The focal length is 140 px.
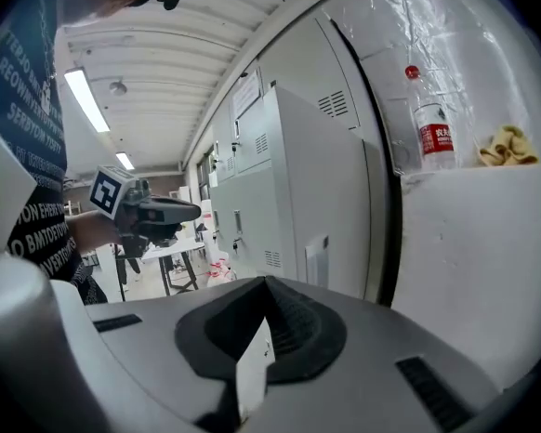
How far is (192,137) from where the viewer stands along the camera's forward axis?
2.570m

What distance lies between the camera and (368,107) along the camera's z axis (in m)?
0.214

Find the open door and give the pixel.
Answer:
(320,186)

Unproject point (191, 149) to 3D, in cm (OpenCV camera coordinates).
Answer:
(-196.1, -167.2, 299.7)

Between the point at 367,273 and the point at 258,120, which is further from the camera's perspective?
the point at 258,120

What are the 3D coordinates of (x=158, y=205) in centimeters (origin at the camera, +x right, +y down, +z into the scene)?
(-18.6, -1.6, 19.6)

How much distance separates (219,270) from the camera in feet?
4.993

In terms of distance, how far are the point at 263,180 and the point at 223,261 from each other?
1608 millimetres

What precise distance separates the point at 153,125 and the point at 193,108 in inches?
37.33

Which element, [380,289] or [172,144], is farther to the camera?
[172,144]

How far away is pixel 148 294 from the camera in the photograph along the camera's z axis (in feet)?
6.267

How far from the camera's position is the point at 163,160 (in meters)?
3.600

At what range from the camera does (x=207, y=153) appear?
10.589ft

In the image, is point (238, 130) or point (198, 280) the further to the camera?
point (198, 280)

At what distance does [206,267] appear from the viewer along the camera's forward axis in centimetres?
281.6

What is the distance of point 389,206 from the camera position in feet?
0.839

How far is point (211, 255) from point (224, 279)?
73.0 centimetres

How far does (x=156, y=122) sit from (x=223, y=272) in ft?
9.241
